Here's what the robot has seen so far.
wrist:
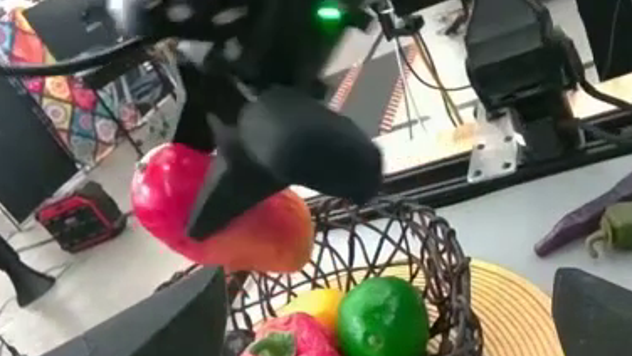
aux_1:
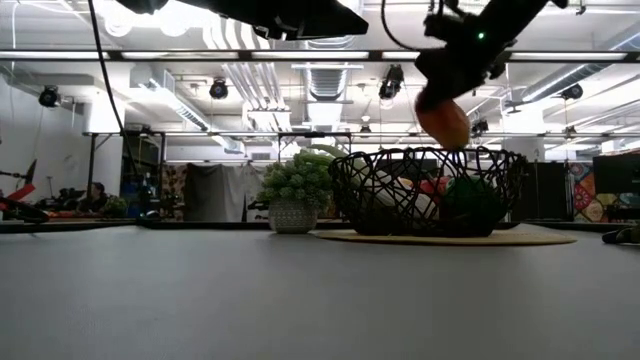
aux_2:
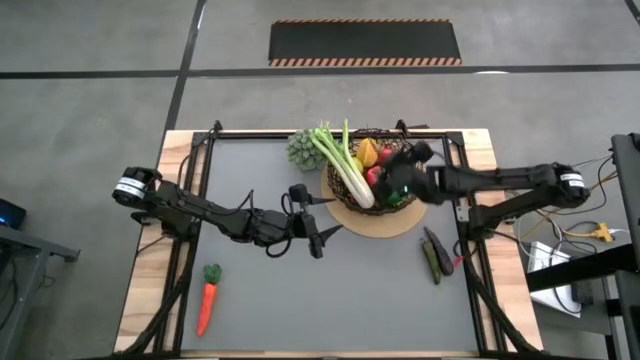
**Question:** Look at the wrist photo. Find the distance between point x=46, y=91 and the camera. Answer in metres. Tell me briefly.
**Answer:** The image puts point x=46, y=91 at a depth of 4.822 meters.

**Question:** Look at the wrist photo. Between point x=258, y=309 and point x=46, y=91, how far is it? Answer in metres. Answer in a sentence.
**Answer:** Point x=258, y=309 lies at a distance from point x=46, y=91 of about 4.947 meters.

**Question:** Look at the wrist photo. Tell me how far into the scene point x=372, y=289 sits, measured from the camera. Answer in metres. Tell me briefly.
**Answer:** Looking through the camera, point x=372, y=289 is about 0.372 meters away.

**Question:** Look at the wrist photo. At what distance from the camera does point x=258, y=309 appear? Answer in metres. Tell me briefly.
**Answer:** From the lens, point x=258, y=309 is about 0.513 meters away.

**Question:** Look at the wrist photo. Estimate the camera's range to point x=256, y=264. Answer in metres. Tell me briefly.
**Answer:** Along the camera's viewing axis, point x=256, y=264 is 0.315 meters out.

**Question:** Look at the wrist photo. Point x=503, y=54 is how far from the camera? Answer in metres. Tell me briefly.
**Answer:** The camera sees point x=503, y=54 at a depth of 0.462 meters.

